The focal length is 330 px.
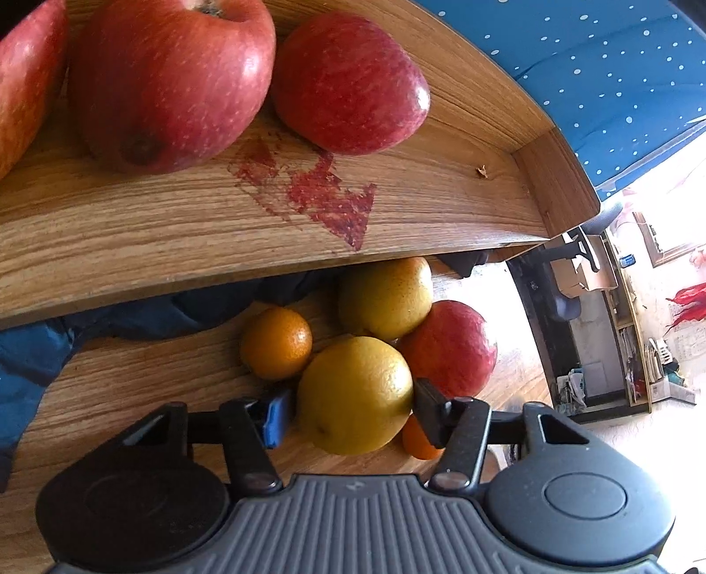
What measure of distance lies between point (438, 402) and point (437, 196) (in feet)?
0.402

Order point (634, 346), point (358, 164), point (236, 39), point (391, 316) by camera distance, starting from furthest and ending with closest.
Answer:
point (634, 346) → point (391, 316) → point (358, 164) → point (236, 39)

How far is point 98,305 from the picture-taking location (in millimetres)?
76

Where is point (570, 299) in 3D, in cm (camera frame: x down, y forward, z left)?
(-3.7, 139.4, -108.8)

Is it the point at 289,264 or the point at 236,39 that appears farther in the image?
the point at 289,264

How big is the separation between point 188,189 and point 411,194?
4.45 inches

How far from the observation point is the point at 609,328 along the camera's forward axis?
1815 millimetres

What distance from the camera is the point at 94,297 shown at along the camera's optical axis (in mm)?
70

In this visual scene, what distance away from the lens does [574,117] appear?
0.252 meters

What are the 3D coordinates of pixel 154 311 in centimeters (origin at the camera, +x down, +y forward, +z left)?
(0.2, 11.7, 8.3)

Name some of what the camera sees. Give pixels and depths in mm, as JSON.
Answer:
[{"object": "wooden shelf", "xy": [176, 238], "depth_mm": 88}, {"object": "large yellow fruit", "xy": [355, 395], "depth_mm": 120}, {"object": "red stain", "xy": [318, 193], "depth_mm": 126}, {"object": "red apple", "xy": [448, 349], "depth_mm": 170}]

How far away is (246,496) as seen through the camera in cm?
5.9

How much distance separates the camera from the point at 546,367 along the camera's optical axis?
198.5cm

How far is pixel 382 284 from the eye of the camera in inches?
6.55

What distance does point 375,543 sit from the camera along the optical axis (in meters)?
0.045

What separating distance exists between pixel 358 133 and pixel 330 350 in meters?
0.089

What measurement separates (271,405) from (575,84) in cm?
35.7
